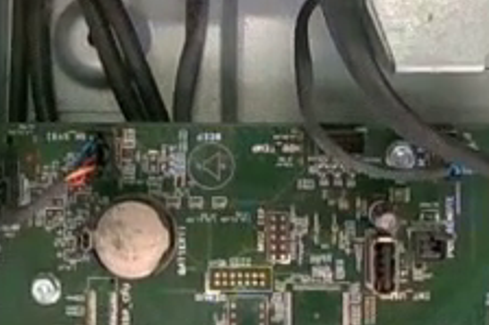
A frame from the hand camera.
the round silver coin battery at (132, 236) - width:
22 mm
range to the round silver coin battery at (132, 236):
224 mm
